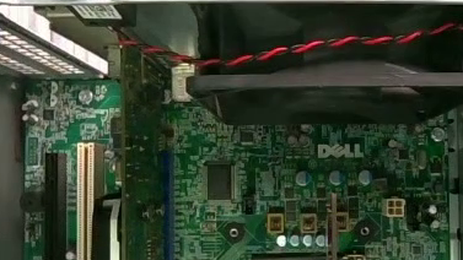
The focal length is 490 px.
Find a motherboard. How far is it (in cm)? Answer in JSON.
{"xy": [198, 248], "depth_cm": 27.9}
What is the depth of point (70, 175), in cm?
27.3
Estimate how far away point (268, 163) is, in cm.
28.1
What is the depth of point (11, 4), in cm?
12.4
